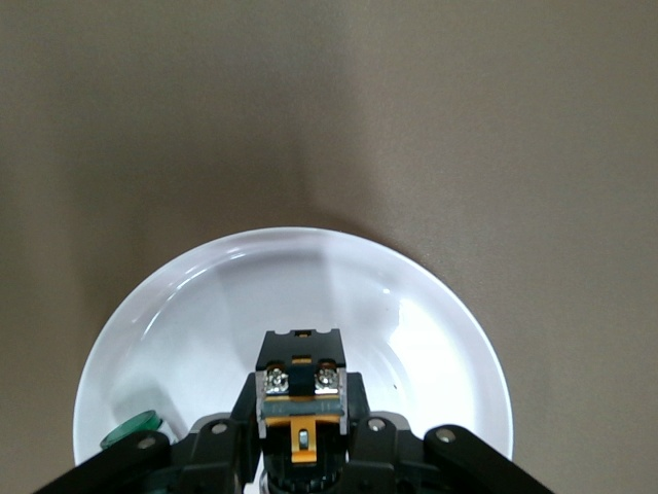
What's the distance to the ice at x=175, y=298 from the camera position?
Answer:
can't see any ice
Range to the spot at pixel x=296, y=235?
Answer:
approx. 16.0 centimeters
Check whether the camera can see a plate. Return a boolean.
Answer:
true
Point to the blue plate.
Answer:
not in the image
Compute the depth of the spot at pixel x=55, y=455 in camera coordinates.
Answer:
approx. 18.4 centimeters
